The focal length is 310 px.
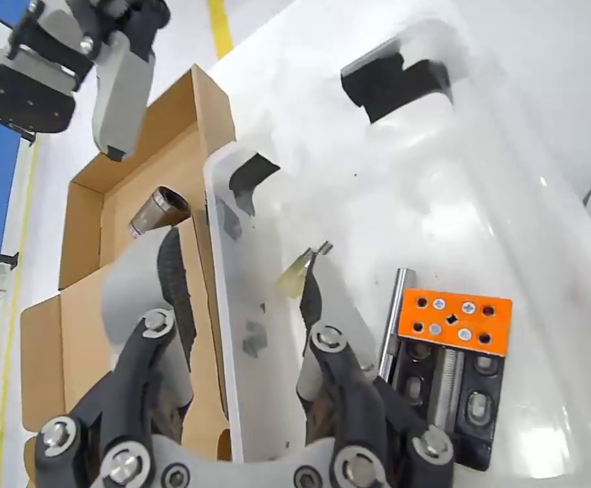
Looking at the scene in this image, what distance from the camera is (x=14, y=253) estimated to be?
2.380m

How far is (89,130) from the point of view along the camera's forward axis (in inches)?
89.13

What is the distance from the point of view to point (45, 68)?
0.591 ft

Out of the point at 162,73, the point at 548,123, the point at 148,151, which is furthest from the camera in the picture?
the point at 162,73

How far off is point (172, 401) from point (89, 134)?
2.827 metres

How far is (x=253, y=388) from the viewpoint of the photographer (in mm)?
218

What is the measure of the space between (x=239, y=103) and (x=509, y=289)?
1.181 feet

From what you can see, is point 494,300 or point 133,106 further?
point 494,300

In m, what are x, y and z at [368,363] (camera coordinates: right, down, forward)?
(0.020, 0.033, 0.090)

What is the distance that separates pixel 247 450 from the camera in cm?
19.0

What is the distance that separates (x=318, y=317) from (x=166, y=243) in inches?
2.47

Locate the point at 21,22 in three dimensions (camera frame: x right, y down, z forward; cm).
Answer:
(-16.1, -13.4, 15.8)

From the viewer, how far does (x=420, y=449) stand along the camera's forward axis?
71 millimetres

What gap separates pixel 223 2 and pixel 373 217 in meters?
2.053

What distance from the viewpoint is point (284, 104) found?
1.248 feet

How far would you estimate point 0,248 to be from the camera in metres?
2.296

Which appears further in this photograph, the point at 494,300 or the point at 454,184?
the point at 454,184
